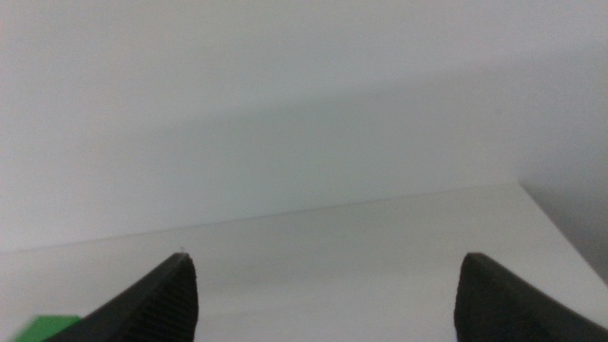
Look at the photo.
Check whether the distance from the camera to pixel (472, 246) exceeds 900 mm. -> No.
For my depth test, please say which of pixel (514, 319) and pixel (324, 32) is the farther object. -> pixel (324, 32)
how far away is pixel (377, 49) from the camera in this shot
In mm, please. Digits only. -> 584
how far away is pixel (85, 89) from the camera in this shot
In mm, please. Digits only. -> 644
